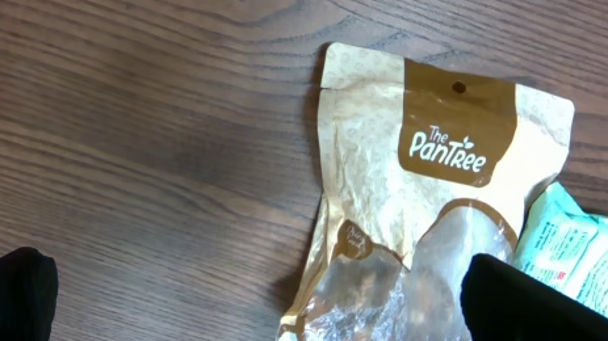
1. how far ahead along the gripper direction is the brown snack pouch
5.1in.
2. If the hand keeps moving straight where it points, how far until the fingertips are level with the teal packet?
4.4in.
